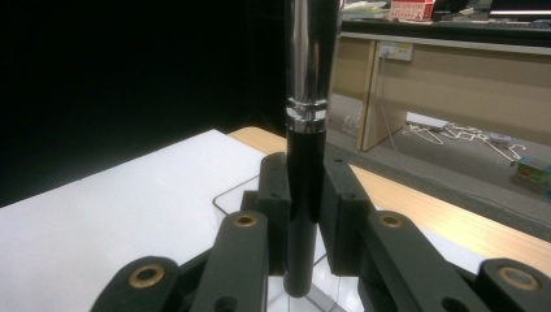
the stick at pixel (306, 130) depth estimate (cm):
6.9
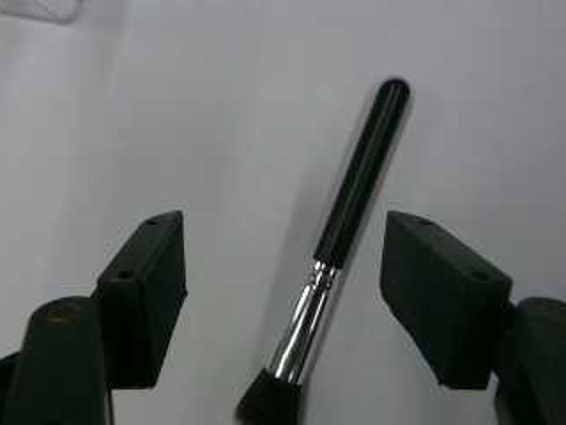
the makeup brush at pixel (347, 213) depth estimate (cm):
14.8
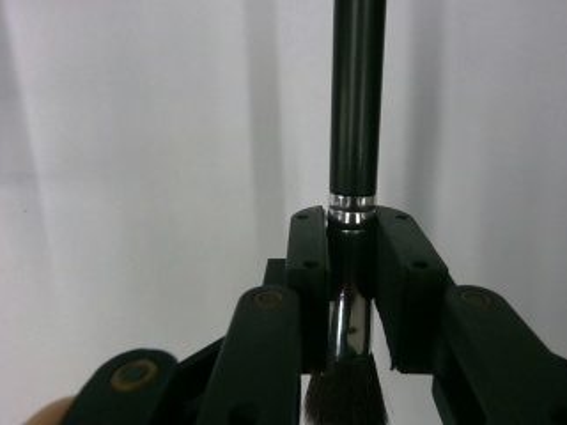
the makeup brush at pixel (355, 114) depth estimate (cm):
7.7
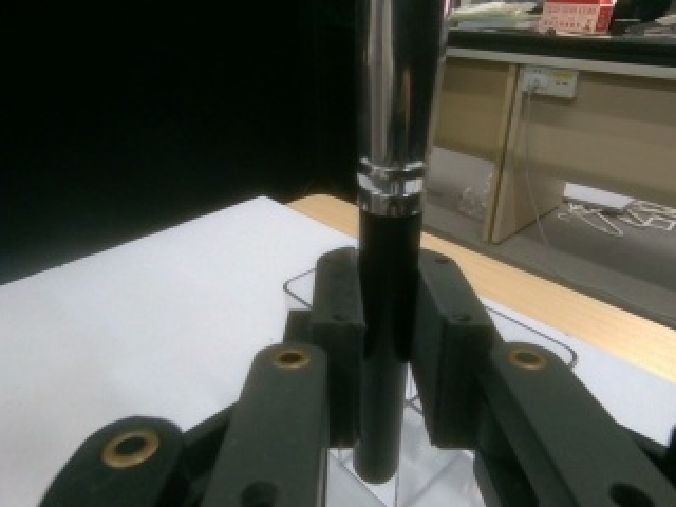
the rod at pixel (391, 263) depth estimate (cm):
7.4
